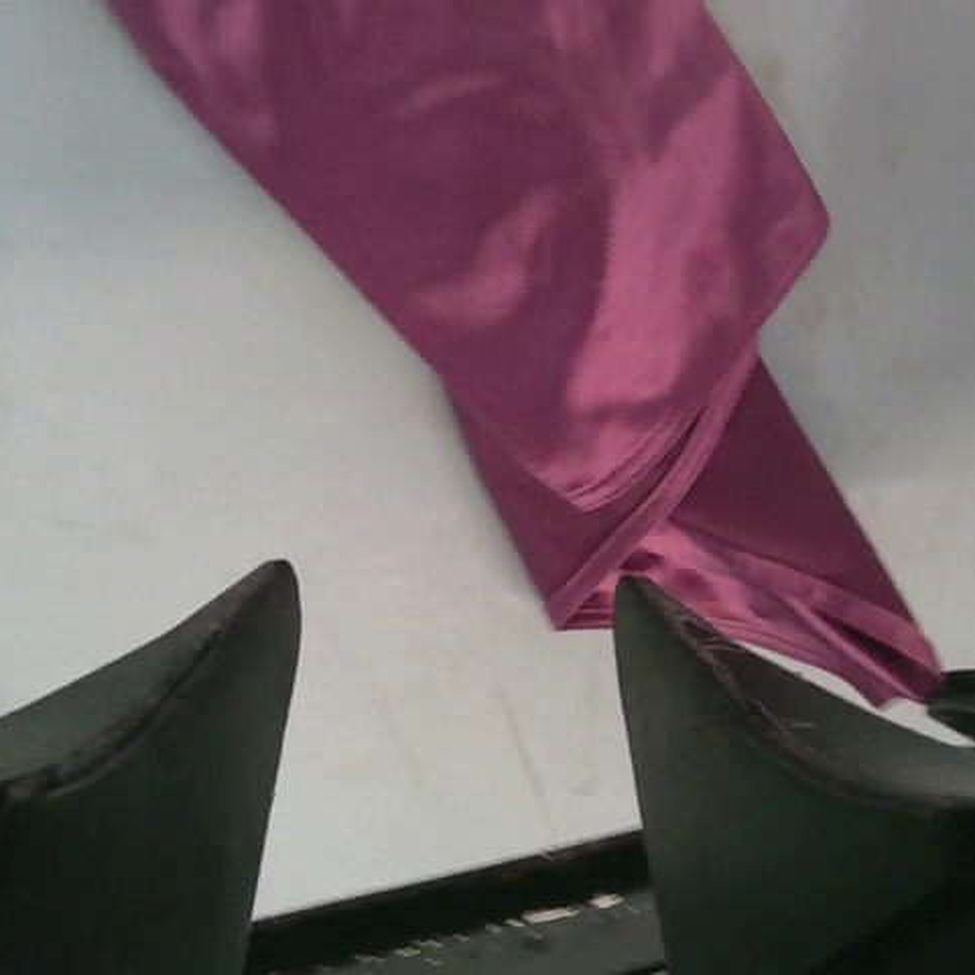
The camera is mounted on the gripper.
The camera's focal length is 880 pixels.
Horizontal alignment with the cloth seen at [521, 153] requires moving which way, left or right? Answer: Right, judging by the image.
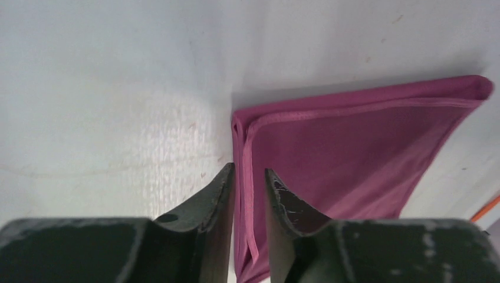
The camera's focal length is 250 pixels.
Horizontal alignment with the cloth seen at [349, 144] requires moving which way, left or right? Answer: Right, judging by the image.
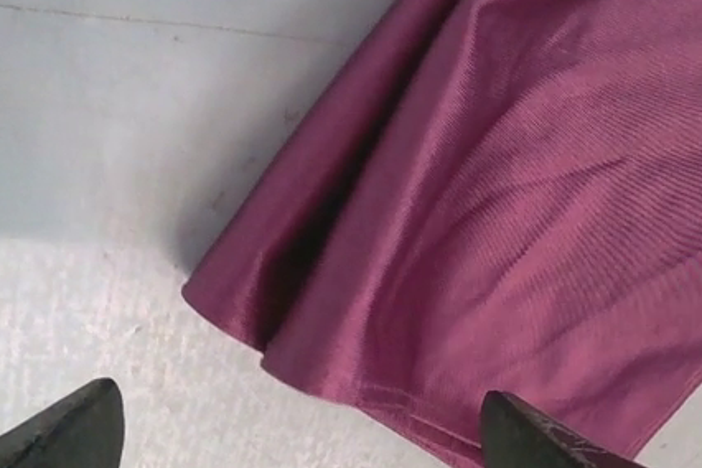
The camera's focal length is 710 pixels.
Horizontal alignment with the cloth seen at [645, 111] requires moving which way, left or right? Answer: Right, judging by the image.
